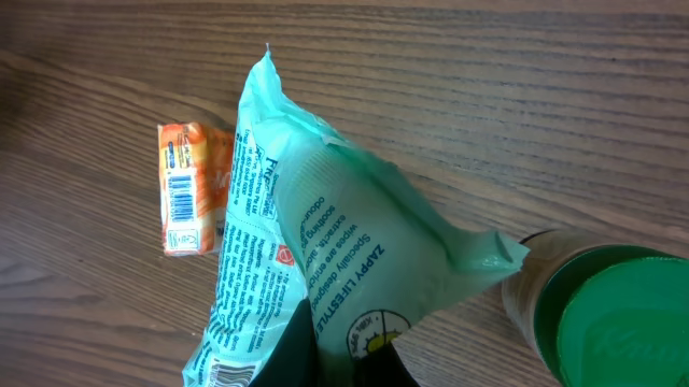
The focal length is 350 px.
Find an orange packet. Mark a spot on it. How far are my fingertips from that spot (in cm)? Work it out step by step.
Where the fingertips would meet: pixel (340, 319), depth ≈ 9.5 cm
Orange packet: pixel (195, 145), depth ≈ 19.4 cm
Forward = object depth - fingertip depth = 19.4 - 9.5 = 9.9 cm
Right of the fingertips ≈ -8.1 cm
Down from the fingertips ≈ -6.1 cm
Distance = √(forward² + right² + down²) = √(9.9² + (-8.1)² + (-6.1)²) = 14.2 cm
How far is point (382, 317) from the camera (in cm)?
7.0
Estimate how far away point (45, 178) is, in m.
0.28
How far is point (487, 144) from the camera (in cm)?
20.8
